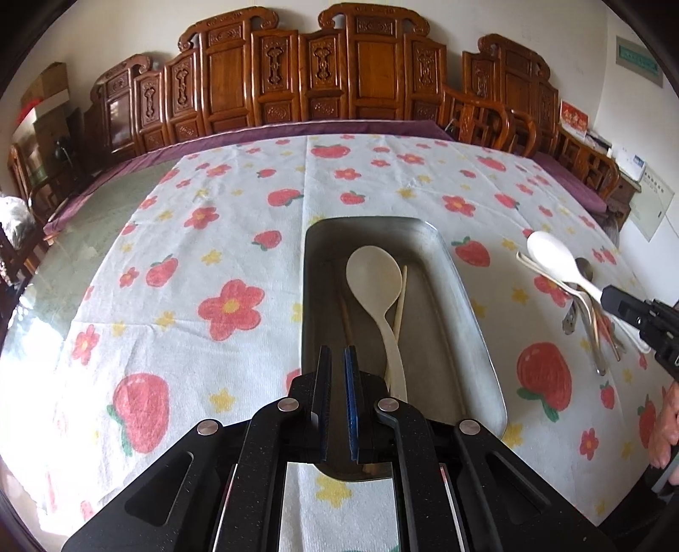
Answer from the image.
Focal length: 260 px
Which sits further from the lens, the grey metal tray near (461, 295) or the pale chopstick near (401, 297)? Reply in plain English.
Of the two, the pale chopstick near (401, 297) and the grey metal tray near (461, 295), the farther is the pale chopstick.
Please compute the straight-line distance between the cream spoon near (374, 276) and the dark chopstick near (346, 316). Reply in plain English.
Between the cream spoon near (374, 276) and the dark chopstick near (346, 316), the distance is 0.043 m.
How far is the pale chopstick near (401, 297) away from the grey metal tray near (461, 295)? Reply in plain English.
The distance from the pale chopstick near (401, 297) to the grey metal tray near (461, 295) is 0.065 m.
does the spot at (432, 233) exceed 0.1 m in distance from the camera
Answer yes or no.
Yes
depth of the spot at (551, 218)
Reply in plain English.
The range from the camera to the spot at (551, 218) is 0.361 m.
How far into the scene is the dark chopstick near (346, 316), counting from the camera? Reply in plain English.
From the lens, the dark chopstick near (346, 316) is about 0.230 m away.
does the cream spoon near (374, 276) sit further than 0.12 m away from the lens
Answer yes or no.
Yes
